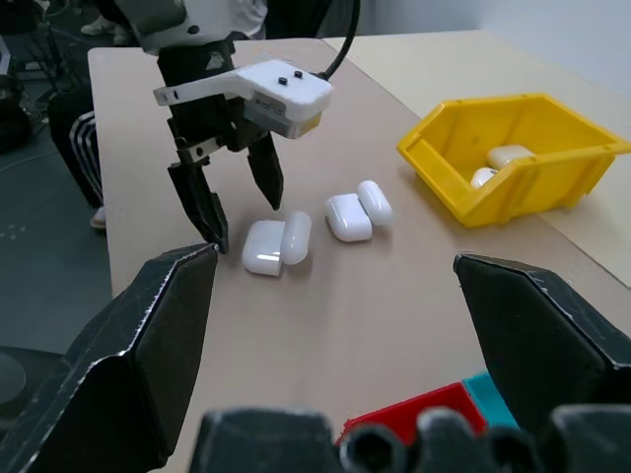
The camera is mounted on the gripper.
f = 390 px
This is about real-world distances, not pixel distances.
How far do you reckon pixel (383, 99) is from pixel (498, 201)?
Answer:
I'd say 27.6 centimetres.
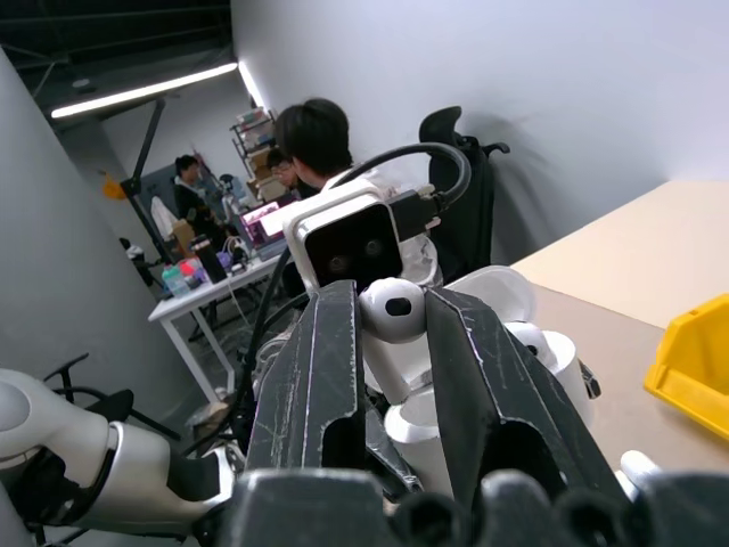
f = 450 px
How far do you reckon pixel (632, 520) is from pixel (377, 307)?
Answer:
I'd say 6.0 centimetres.
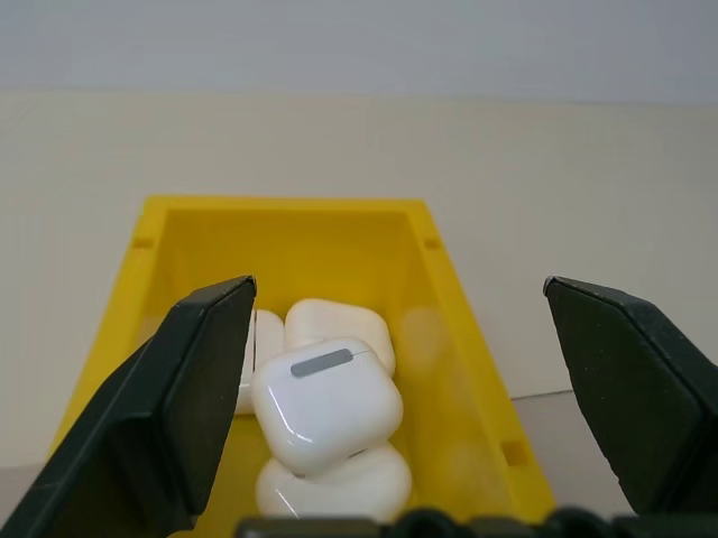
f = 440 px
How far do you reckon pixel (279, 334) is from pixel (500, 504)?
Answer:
I'd say 10.8 centimetres.
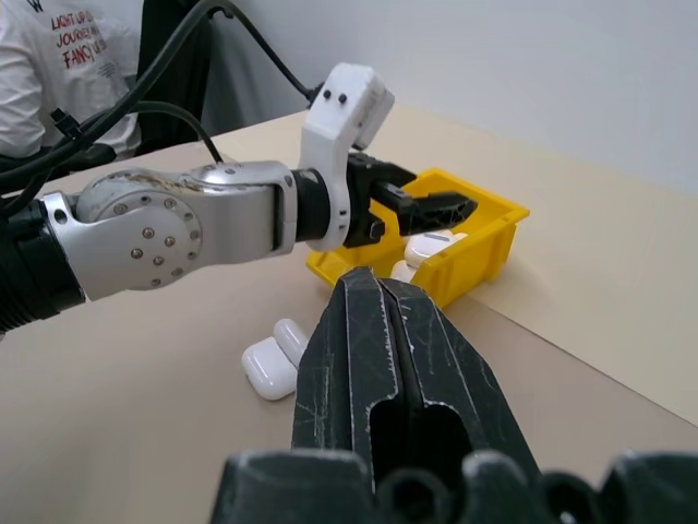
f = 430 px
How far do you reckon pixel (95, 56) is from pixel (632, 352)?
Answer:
I'd say 113.4 centimetres.
